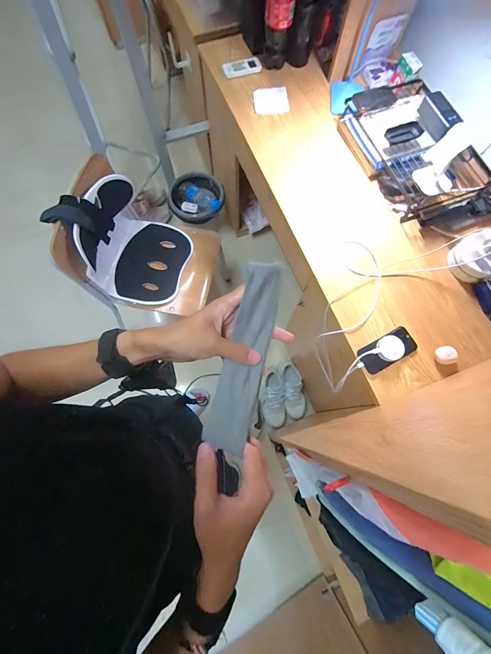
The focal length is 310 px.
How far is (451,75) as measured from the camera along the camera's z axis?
0.886m

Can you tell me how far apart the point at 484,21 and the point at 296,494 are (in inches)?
61.76

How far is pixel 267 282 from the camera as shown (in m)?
0.369

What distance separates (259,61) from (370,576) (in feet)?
5.177

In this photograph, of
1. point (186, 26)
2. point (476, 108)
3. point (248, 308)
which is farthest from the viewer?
point (186, 26)

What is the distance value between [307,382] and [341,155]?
87.6cm

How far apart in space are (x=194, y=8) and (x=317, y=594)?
208.7 centimetres

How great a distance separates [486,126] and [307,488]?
3.825ft

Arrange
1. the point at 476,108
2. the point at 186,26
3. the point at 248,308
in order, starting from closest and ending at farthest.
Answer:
the point at 248,308
the point at 476,108
the point at 186,26

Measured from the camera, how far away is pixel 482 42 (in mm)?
806

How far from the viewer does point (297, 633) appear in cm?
101.1

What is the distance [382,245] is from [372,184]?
0.602 ft

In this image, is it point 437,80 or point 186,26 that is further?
point 186,26

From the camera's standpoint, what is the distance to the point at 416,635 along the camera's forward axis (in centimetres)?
76.1

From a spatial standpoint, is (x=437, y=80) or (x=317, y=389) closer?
(x=437, y=80)

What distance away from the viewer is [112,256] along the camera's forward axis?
1140 mm

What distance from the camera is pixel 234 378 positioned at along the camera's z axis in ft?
1.167

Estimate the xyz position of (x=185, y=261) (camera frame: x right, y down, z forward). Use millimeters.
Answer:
(-238, -257, 1204)

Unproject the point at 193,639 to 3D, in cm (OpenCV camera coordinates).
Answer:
(-4.9, 29.4, 28.8)

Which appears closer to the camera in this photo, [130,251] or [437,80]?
[437,80]

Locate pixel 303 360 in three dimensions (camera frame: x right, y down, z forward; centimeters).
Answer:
(26.5, 15.4, 139.3)

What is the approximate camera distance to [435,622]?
0.734 feet

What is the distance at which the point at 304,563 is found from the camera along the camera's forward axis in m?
1.210
